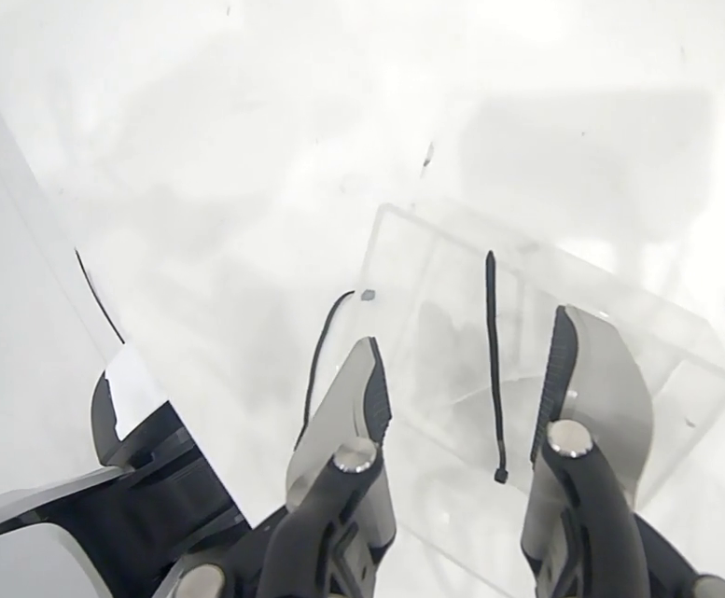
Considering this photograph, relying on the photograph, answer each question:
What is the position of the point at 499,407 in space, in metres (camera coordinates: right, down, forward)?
(0.052, 0.039, 0.154)

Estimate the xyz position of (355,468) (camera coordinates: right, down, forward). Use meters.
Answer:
(0.000, 0.032, 0.085)

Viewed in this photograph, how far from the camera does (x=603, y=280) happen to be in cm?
12.7

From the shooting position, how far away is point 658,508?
5.11 inches

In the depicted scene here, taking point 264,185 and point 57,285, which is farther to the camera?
point 57,285

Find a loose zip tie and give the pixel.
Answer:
(494,359)

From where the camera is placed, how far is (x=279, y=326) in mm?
202

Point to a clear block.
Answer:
[676,365]

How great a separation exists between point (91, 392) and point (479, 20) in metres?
1.833

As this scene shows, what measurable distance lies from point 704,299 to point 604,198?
4.1 centimetres

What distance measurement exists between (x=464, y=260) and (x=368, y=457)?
85mm

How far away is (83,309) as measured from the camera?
1.553 metres

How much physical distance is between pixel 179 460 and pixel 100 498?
0.133 meters

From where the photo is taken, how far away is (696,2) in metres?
0.102

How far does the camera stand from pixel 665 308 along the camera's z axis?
11.9 cm

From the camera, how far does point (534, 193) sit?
13.3 cm

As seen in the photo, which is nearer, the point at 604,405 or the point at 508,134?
the point at 604,405

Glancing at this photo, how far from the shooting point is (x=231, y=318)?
0.216m

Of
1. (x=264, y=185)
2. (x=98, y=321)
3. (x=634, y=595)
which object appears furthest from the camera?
(x=98, y=321)
